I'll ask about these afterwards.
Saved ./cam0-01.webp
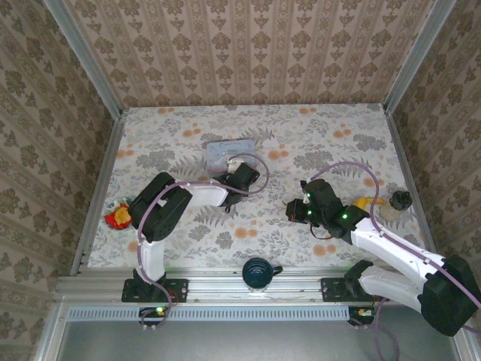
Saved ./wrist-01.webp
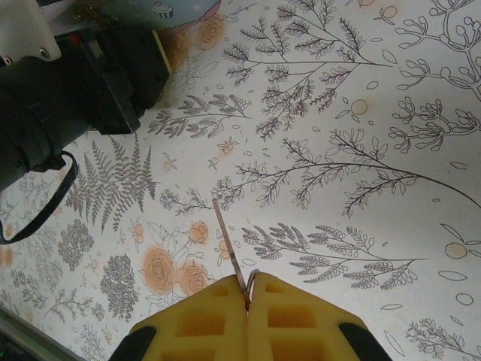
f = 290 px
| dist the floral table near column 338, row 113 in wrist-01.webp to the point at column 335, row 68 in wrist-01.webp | 29 mm |
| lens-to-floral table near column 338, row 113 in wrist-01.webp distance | 177 mm |
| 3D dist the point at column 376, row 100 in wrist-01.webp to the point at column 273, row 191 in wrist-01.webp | 83 mm |
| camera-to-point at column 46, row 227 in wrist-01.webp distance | 368 mm |
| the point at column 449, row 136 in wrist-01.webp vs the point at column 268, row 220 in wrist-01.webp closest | the point at column 449, row 136 in wrist-01.webp |
